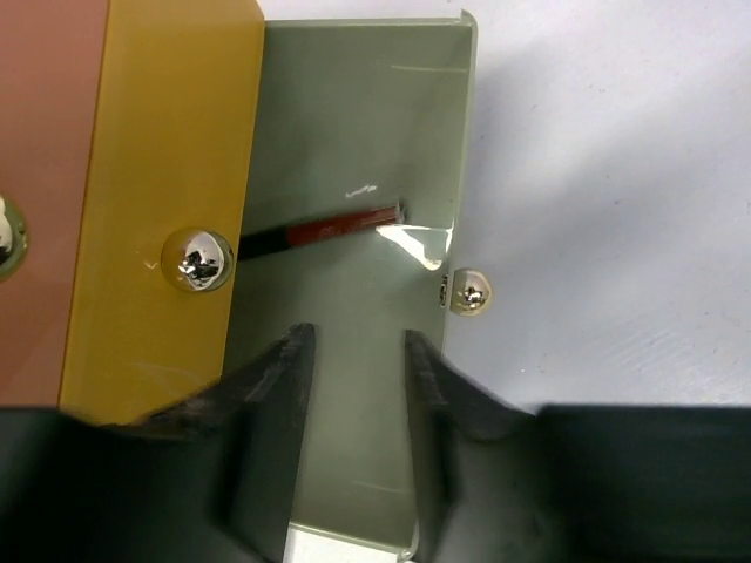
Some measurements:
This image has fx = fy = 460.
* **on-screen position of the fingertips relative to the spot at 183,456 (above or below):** above
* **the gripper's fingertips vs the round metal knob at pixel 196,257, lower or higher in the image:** lower
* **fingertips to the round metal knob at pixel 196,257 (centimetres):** 6
